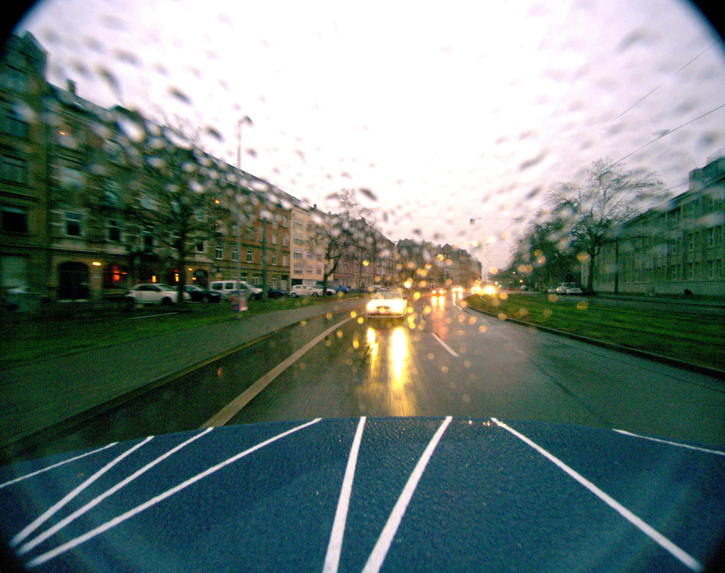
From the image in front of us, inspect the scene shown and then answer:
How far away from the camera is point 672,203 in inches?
1306

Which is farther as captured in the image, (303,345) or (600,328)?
(600,328)

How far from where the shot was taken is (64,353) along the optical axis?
598cm

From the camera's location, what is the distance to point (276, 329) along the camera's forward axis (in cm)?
969

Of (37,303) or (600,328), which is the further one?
(37,303)

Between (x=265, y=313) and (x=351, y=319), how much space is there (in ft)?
16.6

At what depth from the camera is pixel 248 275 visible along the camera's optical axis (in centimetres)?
3648

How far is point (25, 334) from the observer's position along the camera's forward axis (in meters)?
7.80

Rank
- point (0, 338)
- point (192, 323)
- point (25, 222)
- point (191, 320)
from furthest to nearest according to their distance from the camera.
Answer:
point (25, 222)
point (191, 320)
point (192, 323)
point (0, 338)

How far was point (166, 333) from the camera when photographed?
8269mm

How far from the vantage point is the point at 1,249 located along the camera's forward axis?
58.8 ft

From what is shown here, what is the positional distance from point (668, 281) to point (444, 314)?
134ft

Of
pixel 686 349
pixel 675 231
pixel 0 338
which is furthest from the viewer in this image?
pixel 675 231

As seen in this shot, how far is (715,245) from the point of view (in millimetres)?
27046

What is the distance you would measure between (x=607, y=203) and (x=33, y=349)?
4892cm

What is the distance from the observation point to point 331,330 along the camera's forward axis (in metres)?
9.93

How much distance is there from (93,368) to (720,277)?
46856 mm

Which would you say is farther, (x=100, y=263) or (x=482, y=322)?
(x=100, y=263)

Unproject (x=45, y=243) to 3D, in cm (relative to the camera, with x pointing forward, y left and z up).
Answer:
(1965, 2460, 353)

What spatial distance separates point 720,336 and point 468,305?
11.9m

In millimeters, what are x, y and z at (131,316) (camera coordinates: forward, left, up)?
(11625, 10634, -1229)

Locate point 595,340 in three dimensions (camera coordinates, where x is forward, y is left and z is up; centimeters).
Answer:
(692, -629, -138)

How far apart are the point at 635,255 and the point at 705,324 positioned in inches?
1883
